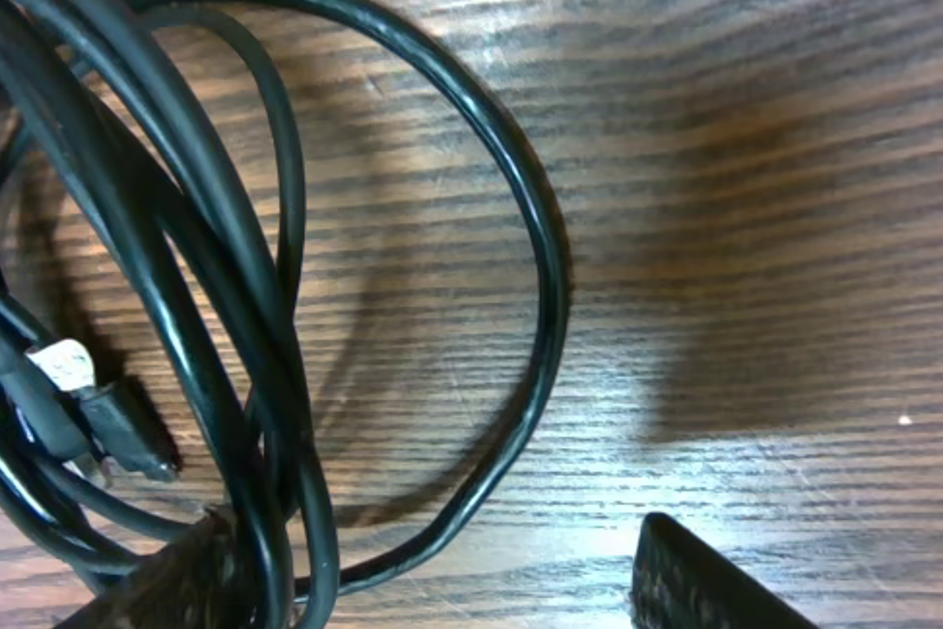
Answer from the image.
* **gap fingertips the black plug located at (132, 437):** 7.9 cm
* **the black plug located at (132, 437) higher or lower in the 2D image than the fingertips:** higher
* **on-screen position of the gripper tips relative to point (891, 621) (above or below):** above
